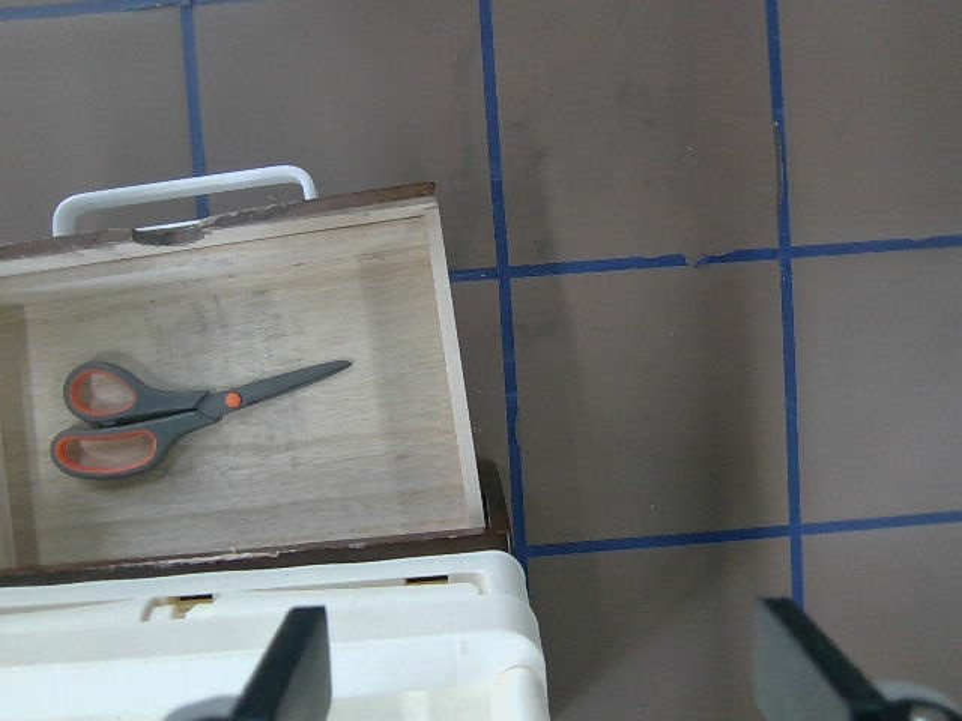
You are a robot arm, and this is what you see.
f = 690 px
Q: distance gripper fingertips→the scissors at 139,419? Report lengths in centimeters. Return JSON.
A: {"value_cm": 38.6}
